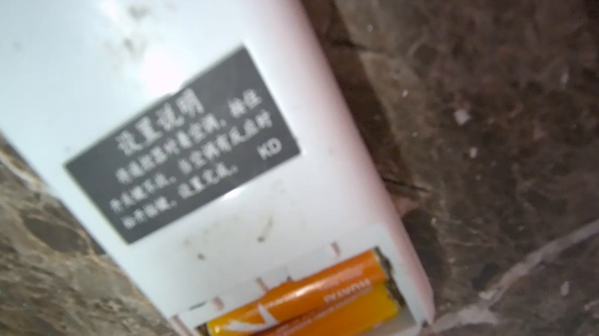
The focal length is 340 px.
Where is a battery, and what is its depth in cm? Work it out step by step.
Location: (291, 299)
Edges: (208, 333), (382, 262)
Size in the image = sqrt((382 - 208)^2 + (333 - 262)^2) = 188 px
Physical size ≈ 4.0 cm
Distance from the camera = focal length * physical size / size in the image = 340 * 4.0 / 188 = 7.2 cm
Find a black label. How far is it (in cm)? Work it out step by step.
Location: (210, 137)
Edges: (91, 198), (273, 99)
Size in the image = sqrt((273 - 91)^2 + (198 - 99)^2) = 207 px
Physical size ≈ 3.5 cm
Distance from the camera = focal length * physical size / size in the image = 340 * 3.5 / 207 = 5.7 cm
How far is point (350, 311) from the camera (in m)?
0.071
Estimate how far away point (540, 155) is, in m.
0.074
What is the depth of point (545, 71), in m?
0.066
